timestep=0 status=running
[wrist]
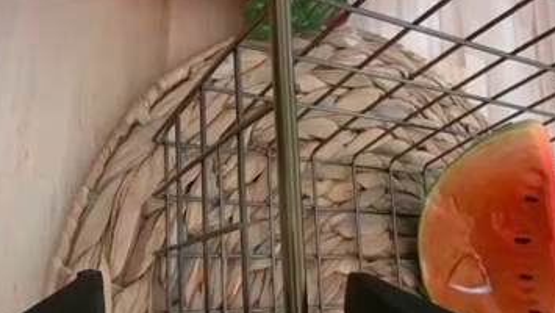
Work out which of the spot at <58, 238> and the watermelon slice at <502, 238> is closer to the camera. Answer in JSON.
{"result": "spot at <58, 238>"}

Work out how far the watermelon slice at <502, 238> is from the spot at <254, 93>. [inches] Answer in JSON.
{"result_in": 5.6}

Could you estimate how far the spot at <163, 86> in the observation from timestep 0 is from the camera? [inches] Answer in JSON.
{"result_in": 9.5}

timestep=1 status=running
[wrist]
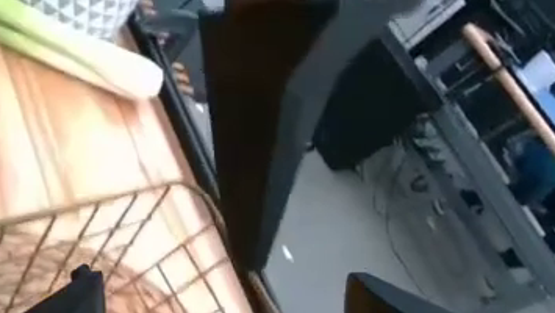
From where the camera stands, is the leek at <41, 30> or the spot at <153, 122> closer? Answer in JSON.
{"result": "leek at <41, 30>"}

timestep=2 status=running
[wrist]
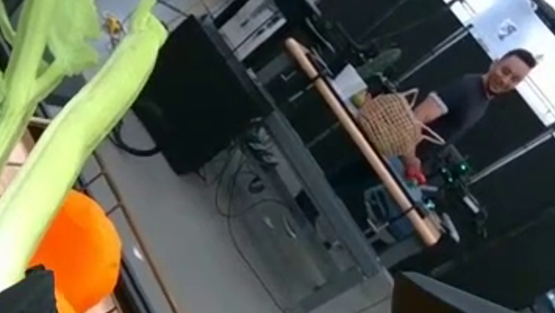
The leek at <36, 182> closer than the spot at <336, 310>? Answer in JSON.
{"result": true}

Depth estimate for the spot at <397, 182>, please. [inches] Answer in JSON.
{"result_in": 99.9}

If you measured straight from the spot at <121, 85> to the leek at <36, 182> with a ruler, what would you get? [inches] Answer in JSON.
{"result_in": 2.7}

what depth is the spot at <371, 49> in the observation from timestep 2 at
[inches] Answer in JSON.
{"result_in": 113.8}

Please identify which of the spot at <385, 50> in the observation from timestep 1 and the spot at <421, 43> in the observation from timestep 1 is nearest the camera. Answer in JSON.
{"result": "spot at <385, 50> in the observation from timestep 1"}

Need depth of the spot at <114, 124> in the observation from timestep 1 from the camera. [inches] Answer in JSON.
{"result_in": 19.9}

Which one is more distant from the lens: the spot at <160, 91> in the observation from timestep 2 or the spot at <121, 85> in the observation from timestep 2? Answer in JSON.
{"result": "spot at <160, 91> in the observation from timestep 2"}

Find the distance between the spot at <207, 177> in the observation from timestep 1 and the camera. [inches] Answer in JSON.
{"result_in": 21.2}

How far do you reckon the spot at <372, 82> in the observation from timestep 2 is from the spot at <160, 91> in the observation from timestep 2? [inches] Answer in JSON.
{"result_in": 43.5}

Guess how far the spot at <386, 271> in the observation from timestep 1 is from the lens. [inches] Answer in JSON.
{"result_in": 98.3}

